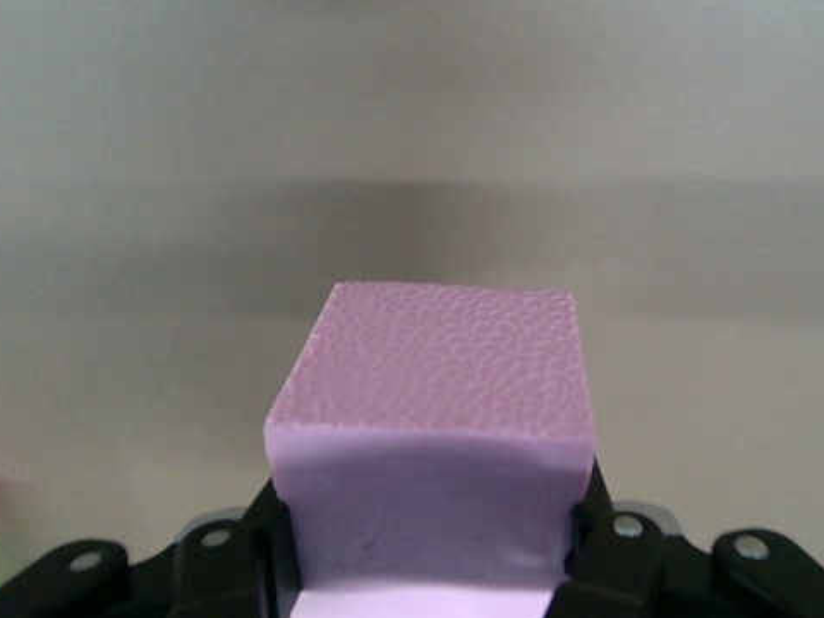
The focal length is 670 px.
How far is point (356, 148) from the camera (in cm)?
27.1
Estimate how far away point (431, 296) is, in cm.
16.2
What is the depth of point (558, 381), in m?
0.133
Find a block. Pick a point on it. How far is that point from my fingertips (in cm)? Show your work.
Where the fingertips would meet: pixel (442, 460), depth ≈ 16.4 cm
Block: pixel (431, 440), depth ≈ 11.8 cm
Forward = object depth - fingertip depth = 11.8 - 16.4 = -4.6 cm
Right of the fingertips ≈ 0.1 cm
Down from the fingertips ≈ -2.0 cm
Total distance = √(forward² + right² + down²) = √((-4.6)² + 0.1² + (-2.0)²) = 5.0 cm
